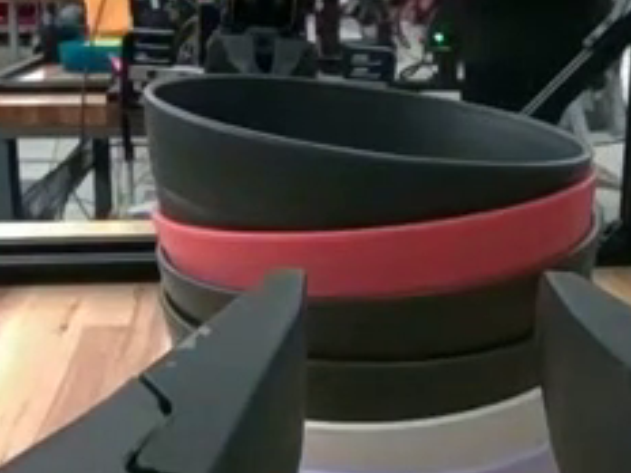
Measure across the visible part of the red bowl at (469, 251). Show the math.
True span ≈ 12.0 cm
Edges: (176, 264), (585, 228)
Span in the image = sqrt((585 - 176)^2 + (264 - 228)^2) = 411 px
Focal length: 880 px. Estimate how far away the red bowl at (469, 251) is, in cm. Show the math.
Distance from the camera = focal length * true span / span in the image = 880 * 12.0 / 411 = 25.7 cm
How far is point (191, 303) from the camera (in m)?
0.261
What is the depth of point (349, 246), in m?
0.233
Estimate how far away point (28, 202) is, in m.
2.027
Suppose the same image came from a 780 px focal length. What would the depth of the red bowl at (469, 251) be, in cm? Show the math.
Distance from the camera = focal length * true span / span in the image = 780 * 12.0 / 411 = 22.8 cm
